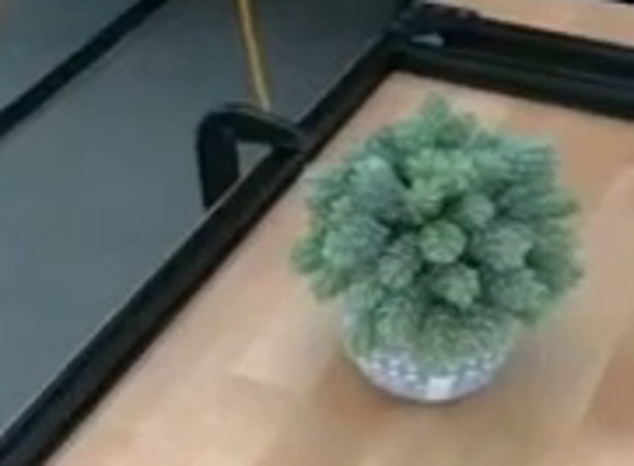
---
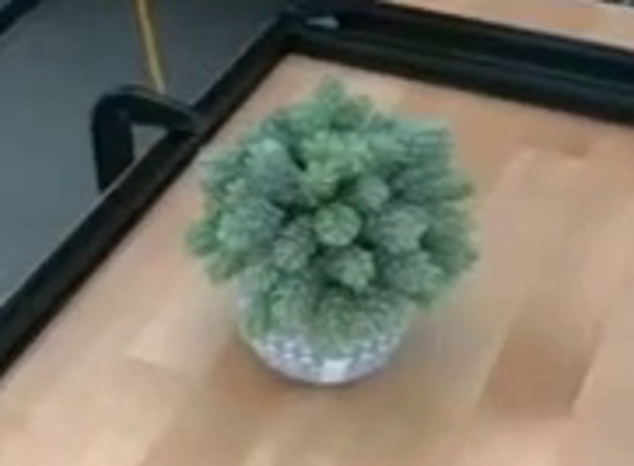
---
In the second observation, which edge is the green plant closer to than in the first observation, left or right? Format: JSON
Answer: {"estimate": "left"}
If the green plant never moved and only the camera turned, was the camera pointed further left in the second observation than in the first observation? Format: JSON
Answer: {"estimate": "no"}
